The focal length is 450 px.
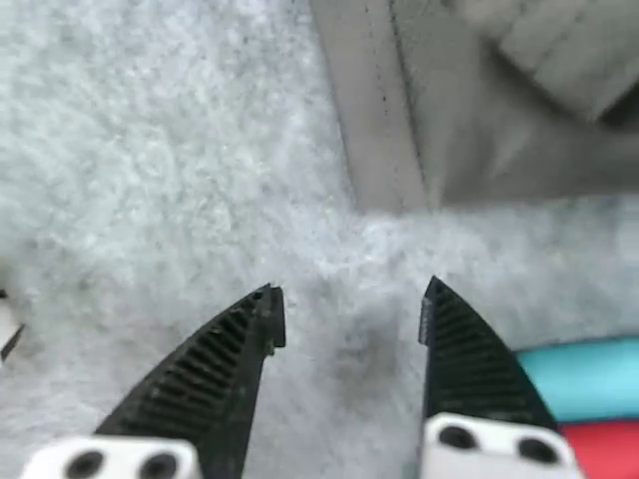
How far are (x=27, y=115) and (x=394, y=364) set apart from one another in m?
0.13

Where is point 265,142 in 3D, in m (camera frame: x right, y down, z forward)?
(-0.013, -0.024, 0.121)

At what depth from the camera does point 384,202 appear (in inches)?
4.98

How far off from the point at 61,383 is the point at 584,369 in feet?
0.57

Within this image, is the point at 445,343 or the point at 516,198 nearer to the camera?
the point at 445,343

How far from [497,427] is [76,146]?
0.12 meters

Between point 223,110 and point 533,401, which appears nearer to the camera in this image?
point 533,401

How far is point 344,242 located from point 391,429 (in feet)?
0.26

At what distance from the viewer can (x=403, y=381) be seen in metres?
0.16

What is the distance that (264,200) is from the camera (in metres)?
0.13

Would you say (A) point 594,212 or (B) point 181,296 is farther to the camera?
(B) point 181,296

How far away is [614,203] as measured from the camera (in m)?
0.12

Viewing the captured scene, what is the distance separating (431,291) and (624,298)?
0.06m

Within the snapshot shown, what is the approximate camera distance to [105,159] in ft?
0.41

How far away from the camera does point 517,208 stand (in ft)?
0.41

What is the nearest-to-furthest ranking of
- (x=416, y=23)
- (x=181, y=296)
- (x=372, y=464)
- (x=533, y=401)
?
(x=533, y=401)
(x=416, y=23)
(x=181, y=296)
(x=372, y=464)

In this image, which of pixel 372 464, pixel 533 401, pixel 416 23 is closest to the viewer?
pixel 533 401

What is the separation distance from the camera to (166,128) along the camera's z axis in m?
0.12

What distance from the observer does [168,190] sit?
0.13m

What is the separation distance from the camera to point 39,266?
0.14m

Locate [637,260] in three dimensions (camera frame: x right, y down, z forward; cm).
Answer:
(9.2, 0.8, 13.0)

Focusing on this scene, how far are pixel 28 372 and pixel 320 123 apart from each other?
0.14 m

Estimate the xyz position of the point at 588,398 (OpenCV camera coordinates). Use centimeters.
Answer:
(8.0, 4.8, 13.1)
